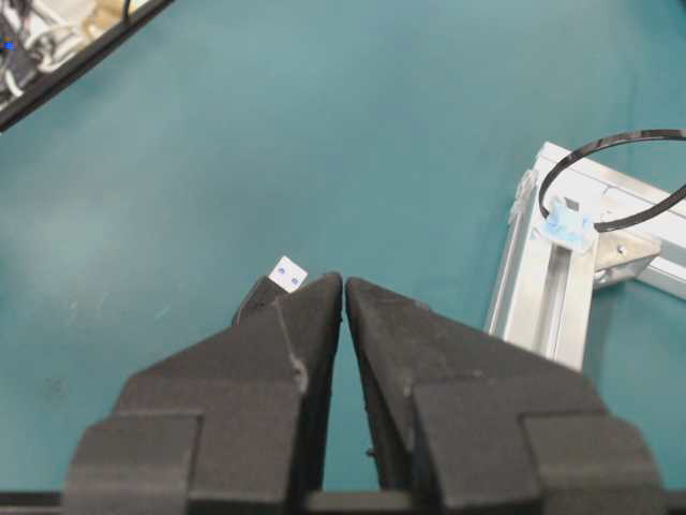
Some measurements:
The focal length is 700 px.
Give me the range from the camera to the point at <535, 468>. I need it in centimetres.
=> Approx. 6.8 centimetres
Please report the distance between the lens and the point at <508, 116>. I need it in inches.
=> Approx. 14.1 inches
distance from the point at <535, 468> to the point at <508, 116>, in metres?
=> Approx. 0.312 metres
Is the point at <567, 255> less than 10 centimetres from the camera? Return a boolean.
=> False
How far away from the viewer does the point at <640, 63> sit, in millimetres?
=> Approx. 417 millimetres
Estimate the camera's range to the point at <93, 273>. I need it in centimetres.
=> Approx. 24.9 centimetres
